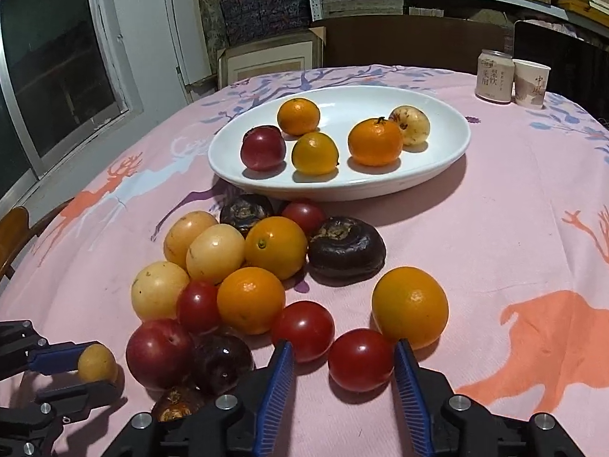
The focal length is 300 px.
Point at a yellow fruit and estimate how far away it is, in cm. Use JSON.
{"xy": [410, 306], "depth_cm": 12.5}
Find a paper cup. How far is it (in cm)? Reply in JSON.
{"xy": [532, 74], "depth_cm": 32.8}
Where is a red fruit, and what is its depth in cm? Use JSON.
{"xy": [160, 349], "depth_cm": 11.8}
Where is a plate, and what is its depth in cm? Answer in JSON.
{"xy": [343, 107], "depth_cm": 33.9}
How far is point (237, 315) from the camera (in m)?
0.135
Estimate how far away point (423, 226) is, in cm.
20.0
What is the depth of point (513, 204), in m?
0.207
